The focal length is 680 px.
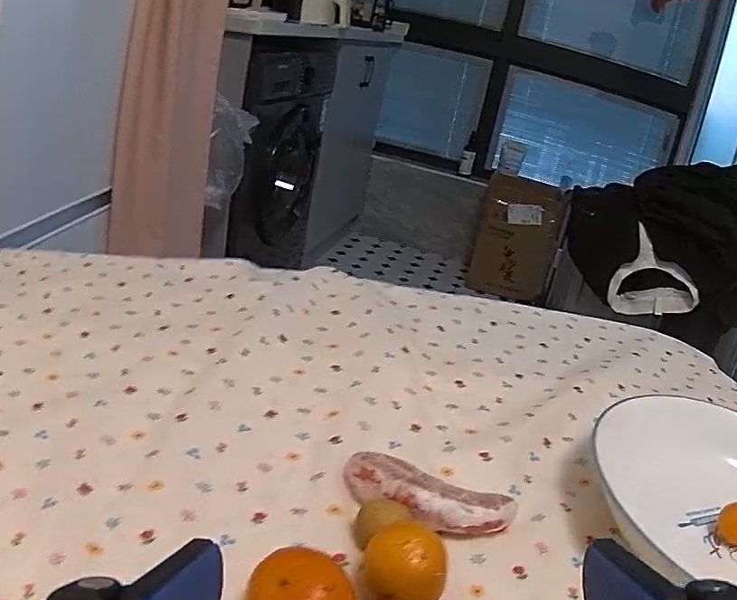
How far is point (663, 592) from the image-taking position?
9.6cm

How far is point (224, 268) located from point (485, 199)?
212.8 cm

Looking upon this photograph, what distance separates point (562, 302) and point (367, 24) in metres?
1.669

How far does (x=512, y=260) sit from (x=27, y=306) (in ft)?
7.395

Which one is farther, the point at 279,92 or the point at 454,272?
the point at 454,272

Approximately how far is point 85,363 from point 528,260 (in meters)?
2.279

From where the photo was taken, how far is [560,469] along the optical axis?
1.258ft

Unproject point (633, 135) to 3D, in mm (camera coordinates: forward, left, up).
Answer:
(2646, -1101, 723)

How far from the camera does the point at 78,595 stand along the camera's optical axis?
0.089 meters

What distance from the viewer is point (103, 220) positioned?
1.190 metres

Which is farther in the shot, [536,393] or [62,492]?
[536,393]

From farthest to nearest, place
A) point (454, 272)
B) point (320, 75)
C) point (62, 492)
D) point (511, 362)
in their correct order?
point (454, 272), point (320, 75), point (511, 362), point (62, 492)

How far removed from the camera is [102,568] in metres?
0.252

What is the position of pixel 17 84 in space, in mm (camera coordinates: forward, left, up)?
(862, 513, 330)

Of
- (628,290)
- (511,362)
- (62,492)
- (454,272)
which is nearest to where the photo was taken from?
(62,492)

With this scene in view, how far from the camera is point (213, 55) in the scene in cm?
125.9

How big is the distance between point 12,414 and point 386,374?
0.234 m

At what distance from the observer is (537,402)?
0.453m

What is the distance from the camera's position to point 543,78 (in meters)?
2.676

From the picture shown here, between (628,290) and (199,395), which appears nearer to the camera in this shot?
(199,395)

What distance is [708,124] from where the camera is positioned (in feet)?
7.362

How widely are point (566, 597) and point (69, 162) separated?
104.5 centimetres

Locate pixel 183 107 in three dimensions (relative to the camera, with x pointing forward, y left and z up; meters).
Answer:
(1.246, 0.360, 0.381)
